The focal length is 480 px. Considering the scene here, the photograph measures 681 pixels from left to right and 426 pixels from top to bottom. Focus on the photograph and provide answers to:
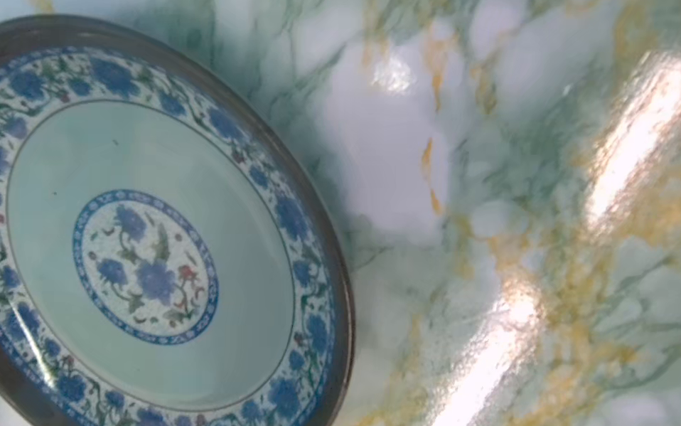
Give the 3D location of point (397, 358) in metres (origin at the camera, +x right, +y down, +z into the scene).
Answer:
(0.020, 0.050, 0.179)

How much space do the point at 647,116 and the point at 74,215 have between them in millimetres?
191

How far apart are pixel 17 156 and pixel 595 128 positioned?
19.8cm

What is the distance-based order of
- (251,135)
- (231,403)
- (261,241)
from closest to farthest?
(251,135)
(261,241)
(231,403)

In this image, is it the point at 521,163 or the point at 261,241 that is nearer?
the point at 521,163

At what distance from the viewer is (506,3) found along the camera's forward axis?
12.9 cm

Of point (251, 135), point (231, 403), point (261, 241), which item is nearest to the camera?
point (251, 135)

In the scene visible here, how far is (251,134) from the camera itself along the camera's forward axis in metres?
0.142

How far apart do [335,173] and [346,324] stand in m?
0.047

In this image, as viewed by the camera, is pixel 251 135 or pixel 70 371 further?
pixel 70 371

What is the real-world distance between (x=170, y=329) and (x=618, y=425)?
0.165m

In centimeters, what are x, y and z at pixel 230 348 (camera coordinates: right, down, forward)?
(-4.3, 5.0, 18.7)

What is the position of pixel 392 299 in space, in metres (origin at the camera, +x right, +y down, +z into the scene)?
(0.018, 0.028, 0.171)

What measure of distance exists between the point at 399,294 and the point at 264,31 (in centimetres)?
9.3

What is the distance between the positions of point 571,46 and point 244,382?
158mm

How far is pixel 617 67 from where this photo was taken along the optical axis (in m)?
0.130

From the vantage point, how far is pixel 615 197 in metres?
0.143

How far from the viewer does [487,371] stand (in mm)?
174

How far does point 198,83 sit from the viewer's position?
0.135 metres

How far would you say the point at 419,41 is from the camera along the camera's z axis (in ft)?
0.448

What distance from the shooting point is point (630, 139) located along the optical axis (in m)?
0.137

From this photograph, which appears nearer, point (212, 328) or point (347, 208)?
point (347, 208)

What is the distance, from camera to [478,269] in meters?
0.160
